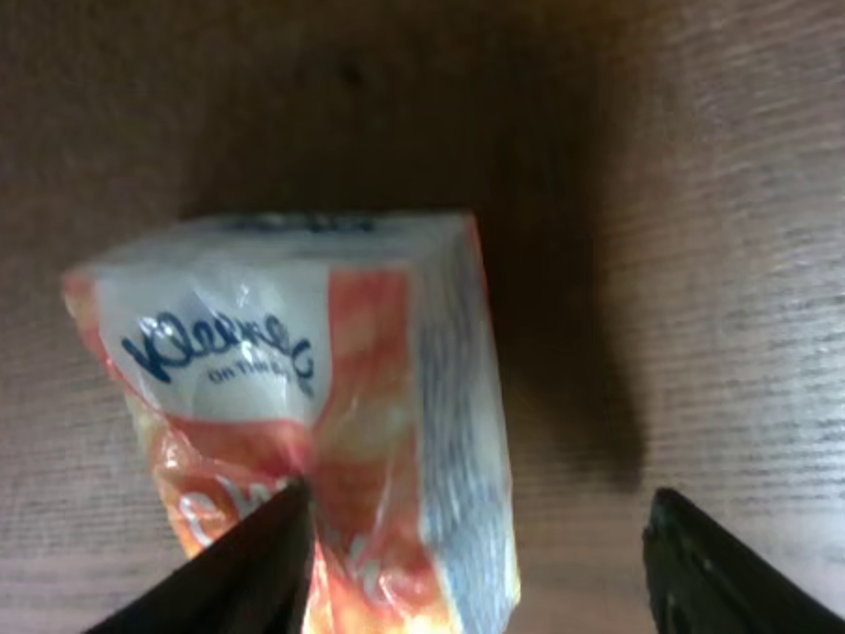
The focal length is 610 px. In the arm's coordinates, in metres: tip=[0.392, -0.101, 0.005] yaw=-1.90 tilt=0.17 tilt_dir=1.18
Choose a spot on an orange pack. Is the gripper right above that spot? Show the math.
Orange pack: at (286, 332)
Spot straight below the gripper: (476, 518)
Gap right in the image: about -0.021 m
Gap up in the image: about 0.037 m
Image right, in the arm's axes = (cos(yaw), sin(yaw)) = (cos(-1.90), sin(-1.90)) = (-0.323, -0.946)
Image up, in the arm's axes = (-sin(yaw), cos(yaw)) = (0.946, -0.323)
Move = gap right * image right + gap up * image up = -0.021 * (-0.323, -0.946) + 0.037 * (0.946, -0.323) = (0.042, 0.008) m
Target = tip + move = (0.392, -0.101) + (0.042, 0.008) = (0.434, -0.093) m
Distance to move = sqrt(0.042^2 + 0.008^2) = 0.043 m
Lined up (within 0.02 m)? 0.043 >= 0.02, so no
